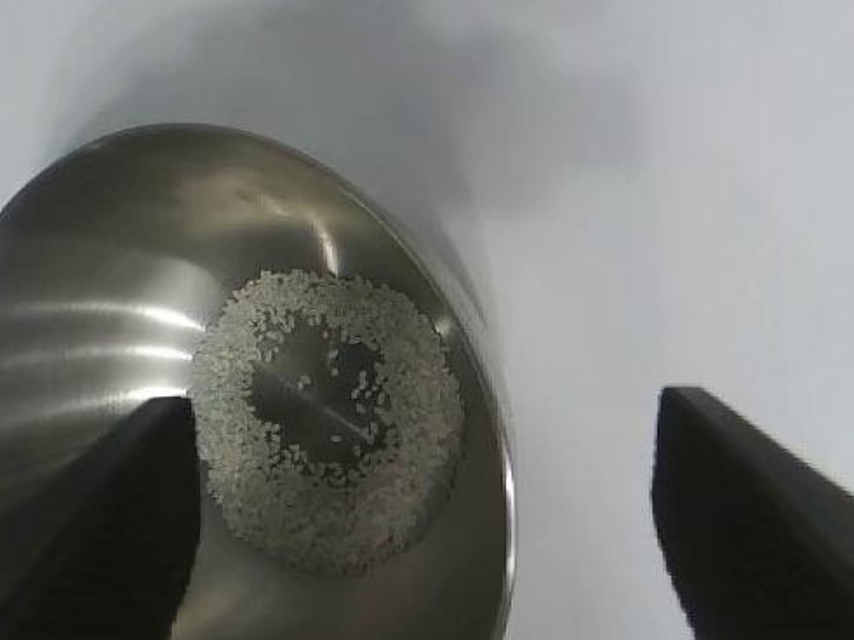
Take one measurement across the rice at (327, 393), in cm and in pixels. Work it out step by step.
True size ≈ 10.7 cm
Endpoints: (304, 570), (343, 278)
Size in the image = sqrt((343 - 304)^2 + (570 - 278)^2) = 295 px
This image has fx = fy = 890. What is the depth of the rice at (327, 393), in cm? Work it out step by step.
Depth = focal length * true size / size in the image = 890 * 10.7 / 295 = 32.3 cm
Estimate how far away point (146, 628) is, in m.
0.102
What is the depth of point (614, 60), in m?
0.311
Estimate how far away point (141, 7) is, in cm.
37.7
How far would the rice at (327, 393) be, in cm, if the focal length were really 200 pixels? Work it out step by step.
Depth = focal length * true size / size in the image = 200 * 10.7 / 295 = 7.3 cm
